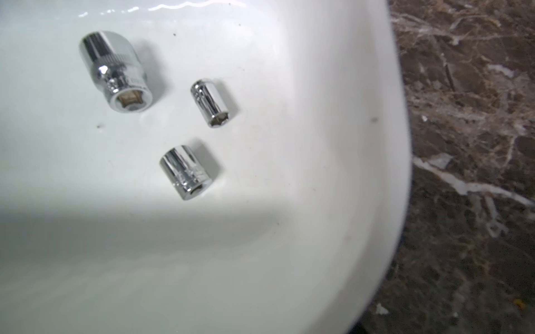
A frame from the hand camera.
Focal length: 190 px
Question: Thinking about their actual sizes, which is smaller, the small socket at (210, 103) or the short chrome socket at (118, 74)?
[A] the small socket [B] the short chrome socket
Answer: [A]

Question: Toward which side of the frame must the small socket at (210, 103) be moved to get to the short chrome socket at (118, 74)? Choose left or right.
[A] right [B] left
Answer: [B]

